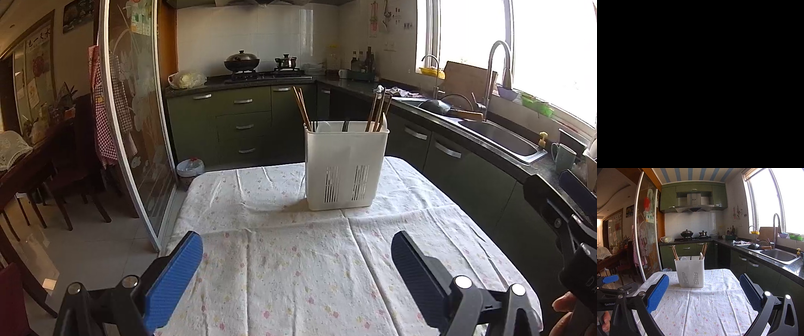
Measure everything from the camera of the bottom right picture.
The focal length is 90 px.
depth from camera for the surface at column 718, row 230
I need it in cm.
253.0
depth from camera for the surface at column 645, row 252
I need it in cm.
128.2
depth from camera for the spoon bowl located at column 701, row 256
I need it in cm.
43.1
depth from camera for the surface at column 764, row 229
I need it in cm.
104.0
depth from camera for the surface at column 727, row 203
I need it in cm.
199.8
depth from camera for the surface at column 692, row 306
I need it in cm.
30.6
